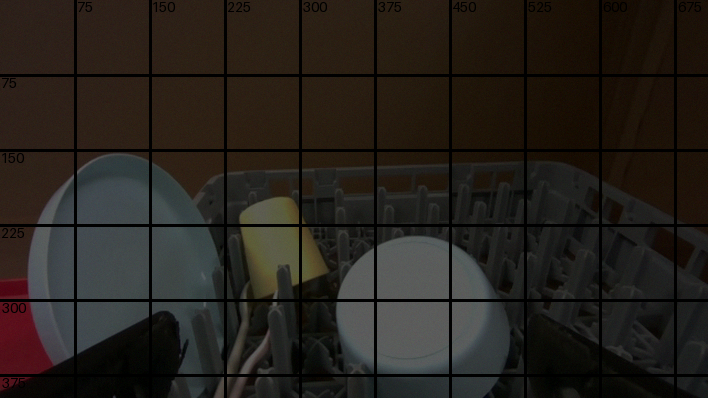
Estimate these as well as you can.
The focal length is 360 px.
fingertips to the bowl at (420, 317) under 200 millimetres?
Yes.
